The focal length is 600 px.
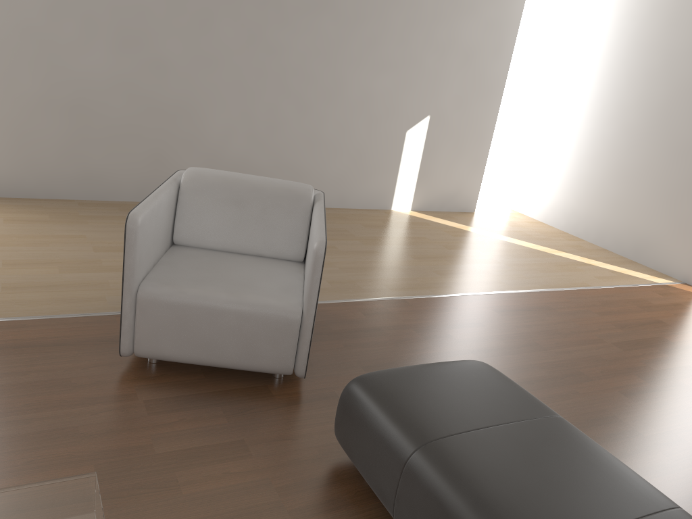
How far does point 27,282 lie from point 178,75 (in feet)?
6.97

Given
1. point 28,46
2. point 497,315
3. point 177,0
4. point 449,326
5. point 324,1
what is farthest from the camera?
point 324,1

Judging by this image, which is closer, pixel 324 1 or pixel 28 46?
pixel 28 46

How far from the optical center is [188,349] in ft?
7.85

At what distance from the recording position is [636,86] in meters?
5.47

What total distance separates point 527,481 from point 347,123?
13.5 feet

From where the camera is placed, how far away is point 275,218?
2.85 m

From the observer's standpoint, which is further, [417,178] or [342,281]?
[417,178]

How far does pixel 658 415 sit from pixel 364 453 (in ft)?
5.50

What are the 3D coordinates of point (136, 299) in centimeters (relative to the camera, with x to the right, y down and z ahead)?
(-82, 16, 234)

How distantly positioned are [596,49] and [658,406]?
4.13m

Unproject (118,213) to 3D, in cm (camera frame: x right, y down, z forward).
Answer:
(-165, -34, 435)

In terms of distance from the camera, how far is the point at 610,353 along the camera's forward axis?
341cm

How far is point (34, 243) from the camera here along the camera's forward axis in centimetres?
354

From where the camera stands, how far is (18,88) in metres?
4.06

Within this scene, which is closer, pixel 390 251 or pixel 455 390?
pixel 455 390

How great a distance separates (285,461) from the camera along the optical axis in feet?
6.77

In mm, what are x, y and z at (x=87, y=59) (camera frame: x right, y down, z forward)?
(-1805, -1394, 4185)

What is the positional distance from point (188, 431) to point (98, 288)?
1.30 m

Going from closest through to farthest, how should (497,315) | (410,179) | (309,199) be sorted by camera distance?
(309,199), (497,315), (410,179)

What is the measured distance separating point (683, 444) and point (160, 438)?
2180 mm

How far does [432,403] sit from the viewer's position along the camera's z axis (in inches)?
75.2

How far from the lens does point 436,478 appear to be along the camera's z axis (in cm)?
162
